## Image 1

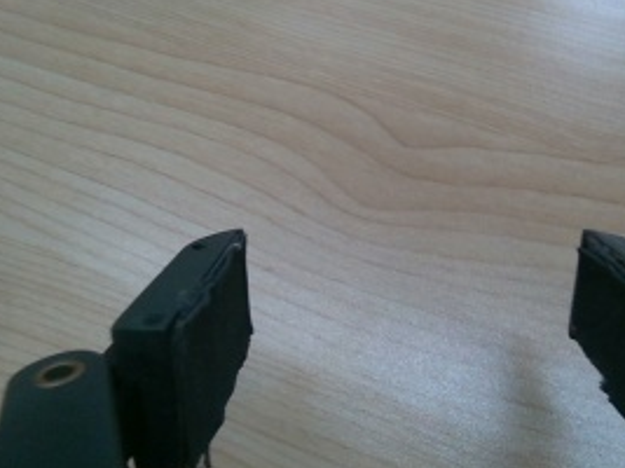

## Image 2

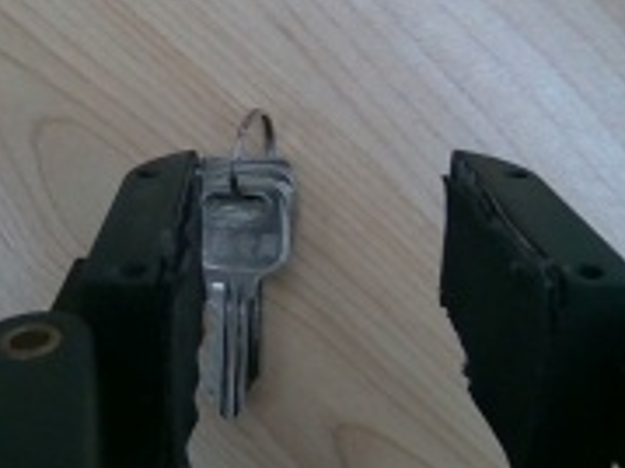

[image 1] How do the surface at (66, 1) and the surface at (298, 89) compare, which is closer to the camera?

Closer: the surface at (298, 89)

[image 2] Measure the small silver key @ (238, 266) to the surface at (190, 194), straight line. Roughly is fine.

Estimated: 7 centimeters.

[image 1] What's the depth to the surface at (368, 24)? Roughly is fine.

Roughly 19 centimeters.

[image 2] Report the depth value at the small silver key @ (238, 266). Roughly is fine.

Roughly 17 centimeters from the viewpoint.

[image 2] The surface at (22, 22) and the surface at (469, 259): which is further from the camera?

The surface at (22, 22) is deeper.

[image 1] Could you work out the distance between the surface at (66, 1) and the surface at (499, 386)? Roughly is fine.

Around 22 centimeters, point to point.

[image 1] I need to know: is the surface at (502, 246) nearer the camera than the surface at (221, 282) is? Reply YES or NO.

NO.

